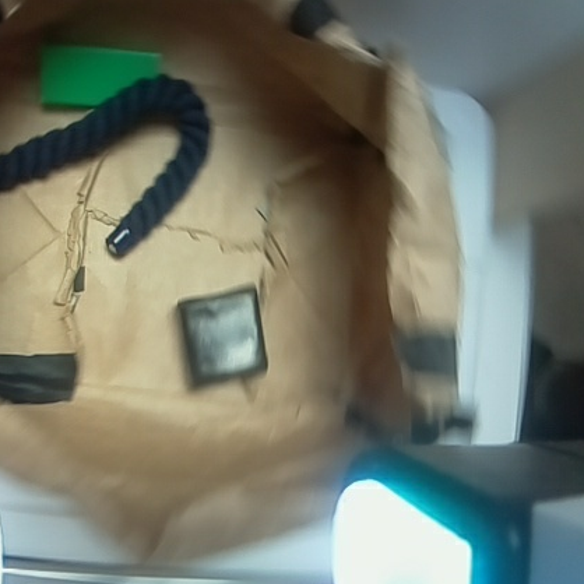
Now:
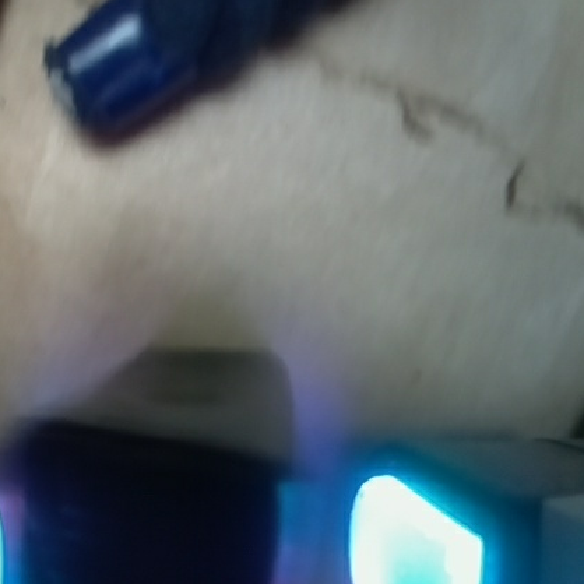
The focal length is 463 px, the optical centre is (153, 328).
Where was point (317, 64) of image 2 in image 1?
[166, 227]
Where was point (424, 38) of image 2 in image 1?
[190, 215]
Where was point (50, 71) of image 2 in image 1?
[108, 244]
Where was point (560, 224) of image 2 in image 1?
[236, 250]
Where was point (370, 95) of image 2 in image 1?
[181, 232]
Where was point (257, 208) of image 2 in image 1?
[161, 265]
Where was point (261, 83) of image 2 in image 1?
[154, 234]
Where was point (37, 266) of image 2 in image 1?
[108, 292]
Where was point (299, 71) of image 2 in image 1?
[163, 230]
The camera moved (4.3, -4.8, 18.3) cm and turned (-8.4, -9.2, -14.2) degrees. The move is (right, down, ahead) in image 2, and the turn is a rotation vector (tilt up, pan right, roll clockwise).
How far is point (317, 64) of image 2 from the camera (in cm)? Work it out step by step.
Match in image 1: (166, 227)
Lens distortion: too large to triangulate
Depth ≈ 6.3 cm
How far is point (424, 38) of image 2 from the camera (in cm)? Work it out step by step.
Match in image 1: (190, 215)
Lens distortion: too large to triangulate
Depth ≈ 6.0 cm
